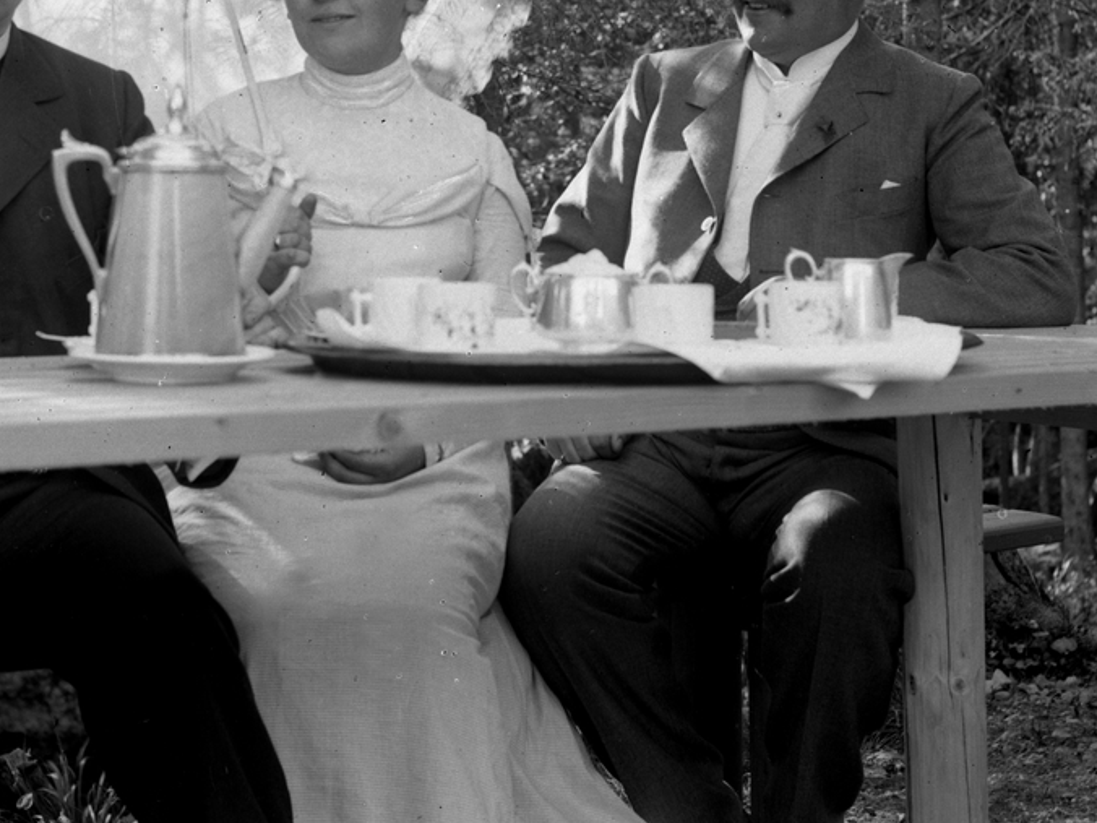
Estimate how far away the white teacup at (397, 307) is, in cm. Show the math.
Edge pixels: (353, 332), (438, 278)
True size: about 13.1 cm
Apparent size = sqrt((438 - 353)^2 + (332 - 278)^2) = 101 px
Focal length: about 1970 px
Distance from the camera = focal length * true size / apparent size = 1970 * 13.1 / 101 = 255.5 cm
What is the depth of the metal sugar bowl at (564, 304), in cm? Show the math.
Edge pixels: (511, 288), (631, 288)
True size: about 15.3 cm
Apparent size = 631 - 511 = 120 px
Distance from the camera = focal length * true size / apparent size = 1970 * 15.3 / 120 = 251.2 cm
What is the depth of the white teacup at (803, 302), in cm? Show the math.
Edge pixels: (798, 249), (798, 344)
True size: about 12.2 cm
Apparent size = 344 - 249 = 95 px
Distance from the camera = focal length * true size / apparent size = 1970 * 12.2 / 95 = 253.0 cm
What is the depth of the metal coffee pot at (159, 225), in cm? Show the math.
Edge pixels: (178, 92), (176, 356)
True size: about 31.3 cm
Apparent size = sqrt((178 - 176)^2 + (356 - 92)^2) = 264 px
Distance from the camera = focal length * true size / apparent size = 1970 * 31.3 / 264 = 233.6 cm
